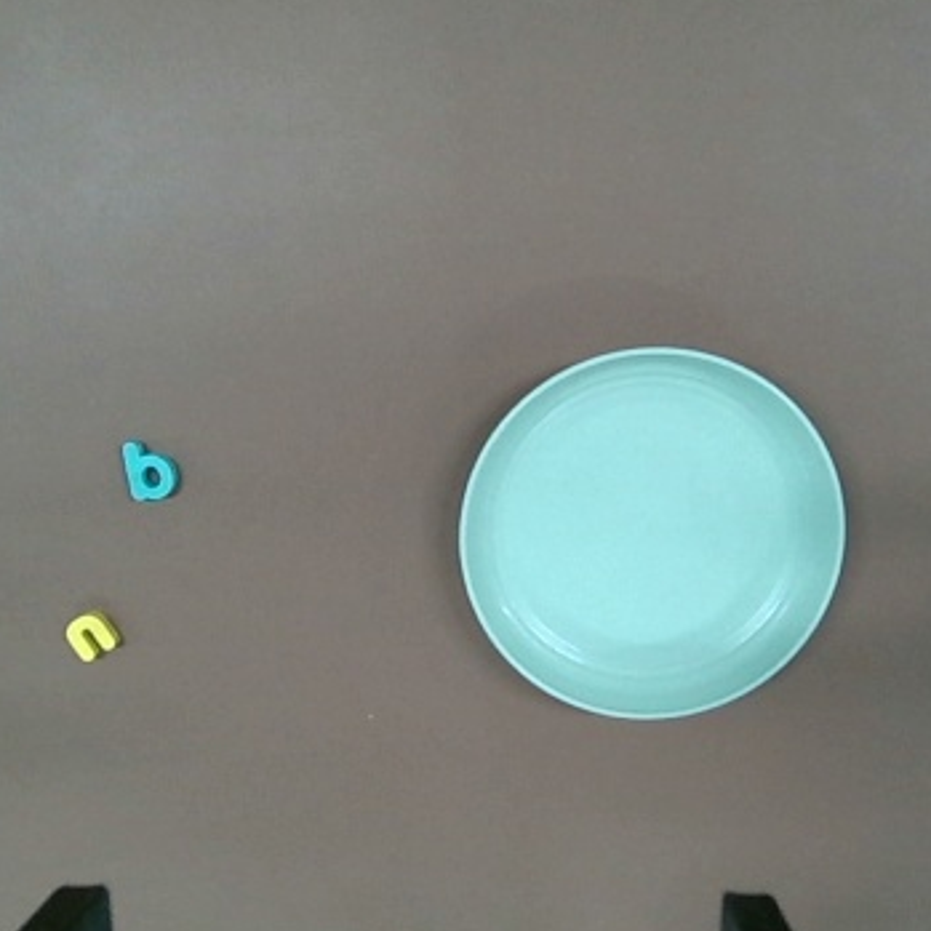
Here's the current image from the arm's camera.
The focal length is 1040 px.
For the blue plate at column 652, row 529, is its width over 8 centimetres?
yes
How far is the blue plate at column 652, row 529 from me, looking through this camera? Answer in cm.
55.3 centimetres
